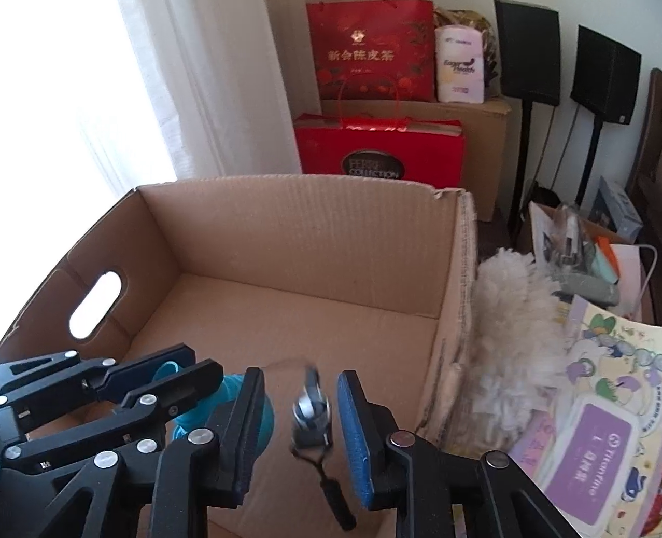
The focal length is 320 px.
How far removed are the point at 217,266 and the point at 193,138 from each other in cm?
15.0

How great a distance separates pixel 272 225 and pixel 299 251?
1.34 inches

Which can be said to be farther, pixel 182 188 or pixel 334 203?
pixel 182 188

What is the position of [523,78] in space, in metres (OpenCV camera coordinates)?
(0.410, -0.402, 0.490)

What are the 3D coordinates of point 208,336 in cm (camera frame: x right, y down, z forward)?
(-12.9, 7.0, 31.4)

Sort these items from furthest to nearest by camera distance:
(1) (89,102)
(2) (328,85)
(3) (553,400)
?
1. (2) (328,85)
2. (1) (89,102)
3. (3) (553,400)

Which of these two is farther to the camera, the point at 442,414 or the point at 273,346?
the point at 273,346

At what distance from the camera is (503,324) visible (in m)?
0.23

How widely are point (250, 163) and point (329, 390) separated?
34.1cm

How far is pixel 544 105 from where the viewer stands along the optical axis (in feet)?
2.20

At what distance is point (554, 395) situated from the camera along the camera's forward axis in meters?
0.18

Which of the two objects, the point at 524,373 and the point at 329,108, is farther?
the point at 329,108

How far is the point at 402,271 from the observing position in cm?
26.3

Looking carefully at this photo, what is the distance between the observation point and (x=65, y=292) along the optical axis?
0.770ft

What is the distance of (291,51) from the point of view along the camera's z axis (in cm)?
50.3

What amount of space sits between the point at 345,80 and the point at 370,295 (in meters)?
0.45

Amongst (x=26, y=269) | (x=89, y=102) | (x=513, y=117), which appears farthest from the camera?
(x=513, y=117)

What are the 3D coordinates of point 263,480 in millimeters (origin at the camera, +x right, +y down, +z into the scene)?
(-50, 163, 203)

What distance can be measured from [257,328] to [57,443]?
0.822 feet

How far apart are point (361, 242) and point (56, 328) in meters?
0.30

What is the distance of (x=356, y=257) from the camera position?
272 mm

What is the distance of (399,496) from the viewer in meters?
0.06

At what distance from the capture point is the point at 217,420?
84 mm
